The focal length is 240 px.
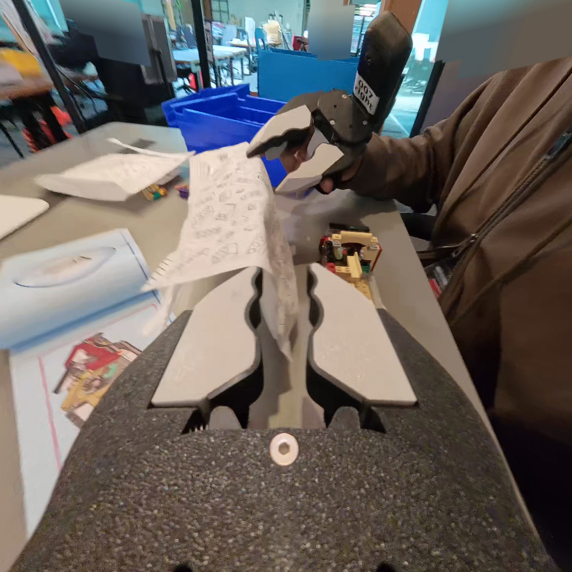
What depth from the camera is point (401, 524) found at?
4.0 cm

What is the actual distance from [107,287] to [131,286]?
1.9 cm

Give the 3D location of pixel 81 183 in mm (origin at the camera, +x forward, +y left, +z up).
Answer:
(382, 326, 162)

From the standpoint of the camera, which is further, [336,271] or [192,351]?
[336,271]

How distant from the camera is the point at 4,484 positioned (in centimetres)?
15.5

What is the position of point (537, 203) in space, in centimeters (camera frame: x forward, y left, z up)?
(19.6, -20.5, 6.7)

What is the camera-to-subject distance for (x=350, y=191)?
0.490m

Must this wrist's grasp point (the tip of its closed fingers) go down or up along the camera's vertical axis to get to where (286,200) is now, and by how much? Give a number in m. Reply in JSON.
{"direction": "up", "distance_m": 0.151}

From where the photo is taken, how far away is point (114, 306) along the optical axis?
0.251m

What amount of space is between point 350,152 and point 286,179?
88 mm

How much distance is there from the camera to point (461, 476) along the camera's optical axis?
1.93 inches

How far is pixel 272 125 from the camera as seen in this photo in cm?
26.6

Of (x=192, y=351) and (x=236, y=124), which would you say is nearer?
(x=192, y=351)

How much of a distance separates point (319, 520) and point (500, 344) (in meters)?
0.265

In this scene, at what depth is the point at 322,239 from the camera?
29.5 cm

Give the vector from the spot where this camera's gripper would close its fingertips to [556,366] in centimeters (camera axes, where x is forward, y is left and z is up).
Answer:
(3.6, -20.4, -7.0)

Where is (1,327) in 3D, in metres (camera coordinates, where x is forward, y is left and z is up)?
(0.195, 0.231, -0.034)

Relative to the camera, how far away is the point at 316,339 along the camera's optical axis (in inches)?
3.17

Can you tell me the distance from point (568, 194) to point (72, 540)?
0.296 m

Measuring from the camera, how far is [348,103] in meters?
0.287

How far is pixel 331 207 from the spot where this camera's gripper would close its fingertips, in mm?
337

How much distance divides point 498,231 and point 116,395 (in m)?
0.305

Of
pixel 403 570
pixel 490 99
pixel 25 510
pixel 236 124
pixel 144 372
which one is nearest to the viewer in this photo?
pixel 403 570

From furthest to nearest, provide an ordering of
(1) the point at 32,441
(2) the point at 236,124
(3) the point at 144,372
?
(2) the point at 236,124 > (1) the point at 32,441 > (3) the point at 144,372

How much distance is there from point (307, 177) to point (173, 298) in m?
0.199

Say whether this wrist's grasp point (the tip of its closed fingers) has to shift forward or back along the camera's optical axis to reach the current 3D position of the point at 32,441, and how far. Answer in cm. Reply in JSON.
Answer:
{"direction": "forward", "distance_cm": 2.6}

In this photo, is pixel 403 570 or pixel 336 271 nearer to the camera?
pixel 403 570
